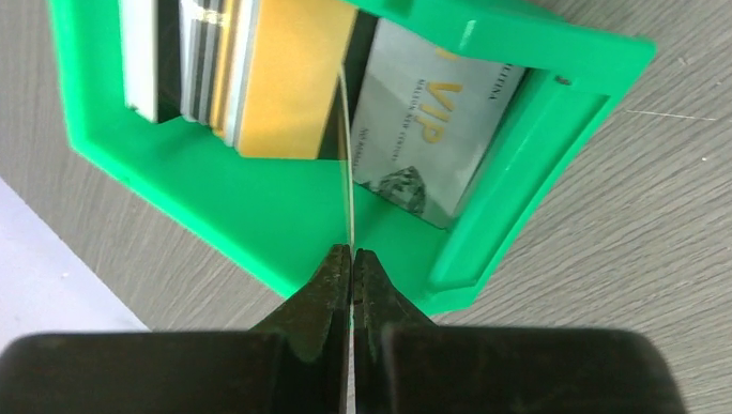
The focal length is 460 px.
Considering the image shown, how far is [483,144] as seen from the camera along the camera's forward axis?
0.557 ft

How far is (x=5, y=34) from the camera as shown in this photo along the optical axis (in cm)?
31.8

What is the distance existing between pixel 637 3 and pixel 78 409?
0.171m

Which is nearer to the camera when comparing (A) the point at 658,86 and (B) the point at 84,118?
(A) the point at 658,86

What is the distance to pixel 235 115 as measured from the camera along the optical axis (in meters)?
0.191

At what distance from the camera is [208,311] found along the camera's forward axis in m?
0.372

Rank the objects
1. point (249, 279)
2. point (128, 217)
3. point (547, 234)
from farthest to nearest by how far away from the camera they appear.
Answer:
point (128, 217), point (249, 279), point (547, 234)

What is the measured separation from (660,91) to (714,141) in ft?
0.078

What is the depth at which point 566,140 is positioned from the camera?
0.139 m

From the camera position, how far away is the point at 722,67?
141 millimetres

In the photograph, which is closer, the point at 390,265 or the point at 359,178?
the point at 390,265

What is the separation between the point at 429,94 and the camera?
0.561 ft

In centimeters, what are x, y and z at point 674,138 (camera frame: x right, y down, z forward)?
(10.4, -2.3, 15.6)

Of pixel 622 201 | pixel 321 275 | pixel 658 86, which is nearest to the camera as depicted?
pixel 321 275

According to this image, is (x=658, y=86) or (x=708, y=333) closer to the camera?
(x=658, y=86)

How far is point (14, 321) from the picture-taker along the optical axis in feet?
1.516

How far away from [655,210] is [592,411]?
0.551ft

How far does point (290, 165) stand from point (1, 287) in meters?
0.443

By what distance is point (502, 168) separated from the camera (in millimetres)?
143

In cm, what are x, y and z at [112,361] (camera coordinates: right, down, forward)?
(-1.8, 1.1, 3.2)

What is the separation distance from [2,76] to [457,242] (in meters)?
0.382

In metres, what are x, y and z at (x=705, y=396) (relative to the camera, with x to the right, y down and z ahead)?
(0.145, 0.081, 0.199)

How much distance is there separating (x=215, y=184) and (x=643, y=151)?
163 mm
